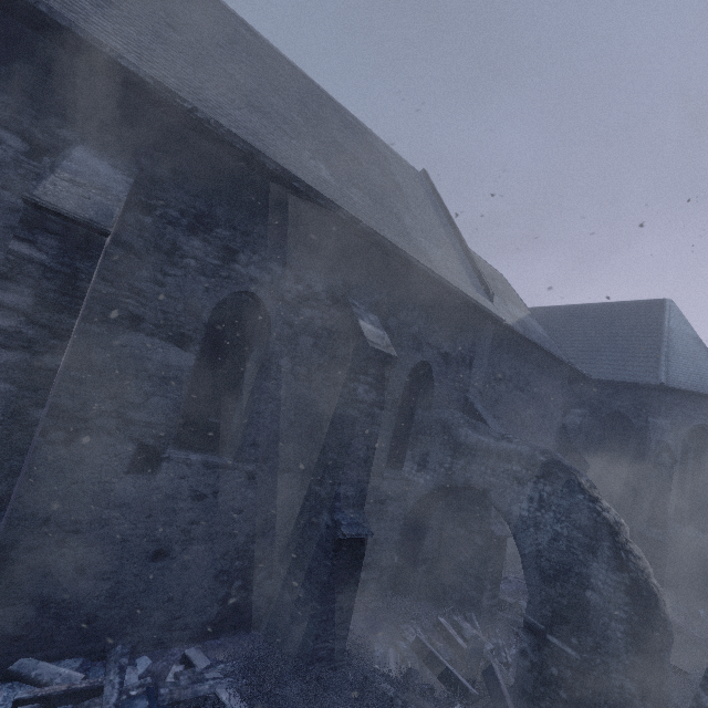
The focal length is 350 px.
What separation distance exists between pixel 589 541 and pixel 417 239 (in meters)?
6.87

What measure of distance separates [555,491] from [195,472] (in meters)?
5.50

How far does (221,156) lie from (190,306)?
234cm

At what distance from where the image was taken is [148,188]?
4.79m

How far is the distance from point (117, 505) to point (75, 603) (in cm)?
121

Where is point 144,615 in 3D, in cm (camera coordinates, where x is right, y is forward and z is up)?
(-289, 488, -361)

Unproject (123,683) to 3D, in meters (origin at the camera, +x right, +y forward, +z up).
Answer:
(-2.68, 4.11, -3.82)

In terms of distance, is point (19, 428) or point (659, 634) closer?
point (19, 428)

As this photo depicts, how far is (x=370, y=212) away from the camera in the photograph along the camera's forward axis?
754 cm

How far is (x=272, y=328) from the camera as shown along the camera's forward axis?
591 centimetres

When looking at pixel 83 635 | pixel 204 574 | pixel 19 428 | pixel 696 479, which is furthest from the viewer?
pixel 696 479

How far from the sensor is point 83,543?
4457 millimetres

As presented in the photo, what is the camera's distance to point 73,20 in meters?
4.14

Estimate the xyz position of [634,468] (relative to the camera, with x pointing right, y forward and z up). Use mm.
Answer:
(10466, 13211, -4273)

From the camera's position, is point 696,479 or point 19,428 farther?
point 696,479

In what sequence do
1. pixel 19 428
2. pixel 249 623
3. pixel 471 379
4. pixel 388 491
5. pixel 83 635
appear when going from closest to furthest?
pixel 19 428 < pixel 83 635 < pixel 249 623 < pixel 388 491 < pixel 471 379

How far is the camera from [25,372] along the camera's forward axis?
3201 millimetres

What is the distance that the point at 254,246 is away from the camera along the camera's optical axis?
5.69 metres

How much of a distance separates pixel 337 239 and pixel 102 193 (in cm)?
373

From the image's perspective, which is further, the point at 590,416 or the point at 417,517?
the point at 590,416

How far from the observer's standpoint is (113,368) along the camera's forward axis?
4.60 meters

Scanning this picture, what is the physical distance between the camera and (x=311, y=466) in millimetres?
6113

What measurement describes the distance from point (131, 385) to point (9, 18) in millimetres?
4320
